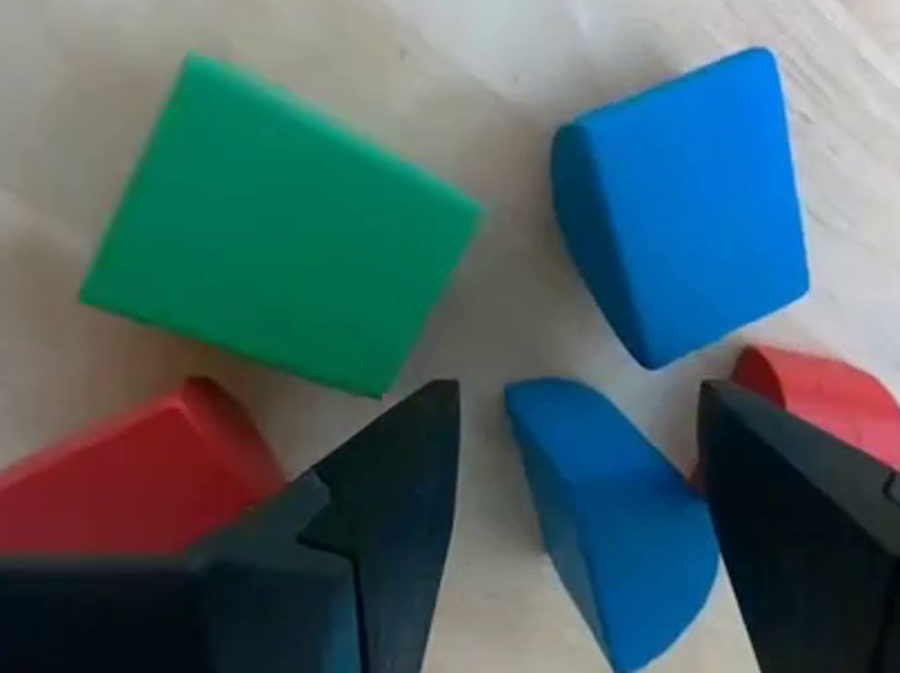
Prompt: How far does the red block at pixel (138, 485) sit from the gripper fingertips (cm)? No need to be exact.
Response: 6

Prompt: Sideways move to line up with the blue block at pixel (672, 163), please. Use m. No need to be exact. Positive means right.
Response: 0.01

